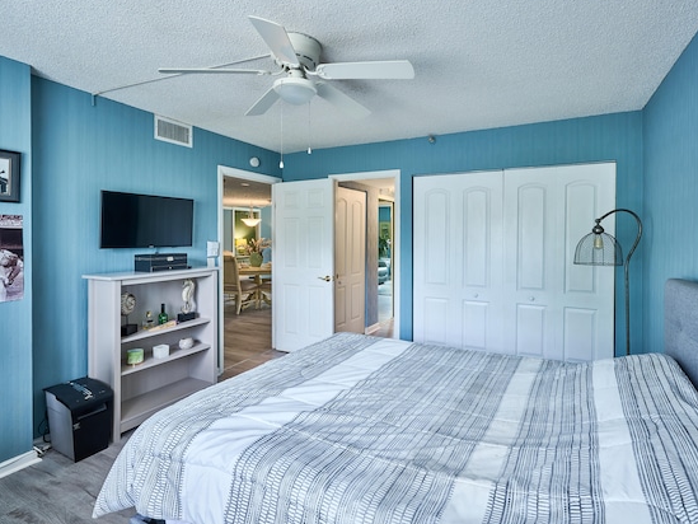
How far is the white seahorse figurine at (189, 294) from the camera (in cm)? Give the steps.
Opposite edges: (188, 279), (188, 313)
Actual size: about 30.8 cm
Apparent size = 313 - 279 = 34 px
Focal length: about 360 px
Distance = focal length * actual size / apparent size = 360 * 30.8 / 34 = 326.1 cm
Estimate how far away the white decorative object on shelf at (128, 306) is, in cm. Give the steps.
Opposite edges: (126, 291), (126, 317)
Actual size: about 19.6 cm
Apparent size = 317 - 291 = 26 px
Distance = focal length * actual size / apparent size = 360 * 19.6 / 26 = 271.4 cm
